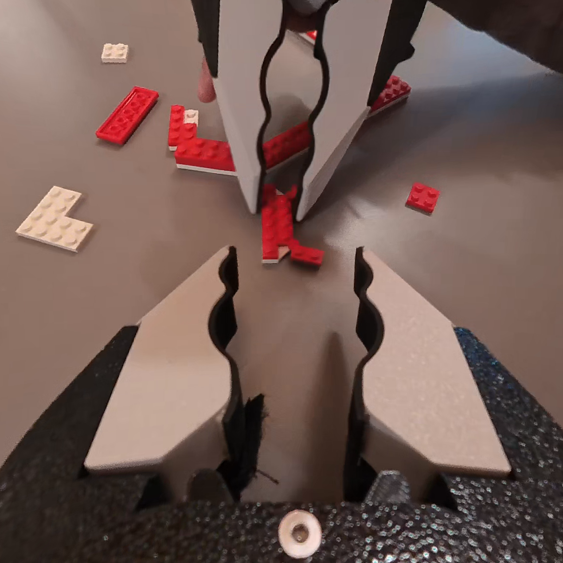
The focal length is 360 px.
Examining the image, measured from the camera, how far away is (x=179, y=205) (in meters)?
0.199

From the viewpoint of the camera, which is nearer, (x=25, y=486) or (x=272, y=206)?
(x=25, y=486)

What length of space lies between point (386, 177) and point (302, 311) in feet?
0.346

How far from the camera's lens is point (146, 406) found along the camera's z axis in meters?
0.073

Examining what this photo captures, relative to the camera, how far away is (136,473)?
0.203 ft

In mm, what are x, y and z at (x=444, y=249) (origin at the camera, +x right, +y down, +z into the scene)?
(90, -17, 192)

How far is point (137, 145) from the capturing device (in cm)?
21.9

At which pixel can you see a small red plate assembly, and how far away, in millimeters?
[278, 228], 186 millimeters

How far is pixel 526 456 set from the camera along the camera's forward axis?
0.061 m

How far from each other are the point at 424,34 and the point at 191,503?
14.42 inches

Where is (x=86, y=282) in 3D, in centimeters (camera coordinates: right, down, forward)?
(-9.2, 0.0, 17.4)

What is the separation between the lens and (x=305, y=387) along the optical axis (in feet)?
0.505

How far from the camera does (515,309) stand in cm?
17.6

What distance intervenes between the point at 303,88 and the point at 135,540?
269mm

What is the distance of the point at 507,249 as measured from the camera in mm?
194

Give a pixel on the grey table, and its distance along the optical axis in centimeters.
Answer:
(9, 321), 16.3 centimeters

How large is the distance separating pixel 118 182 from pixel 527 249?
9.12 inches

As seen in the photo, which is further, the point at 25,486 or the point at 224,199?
the point at 224,199
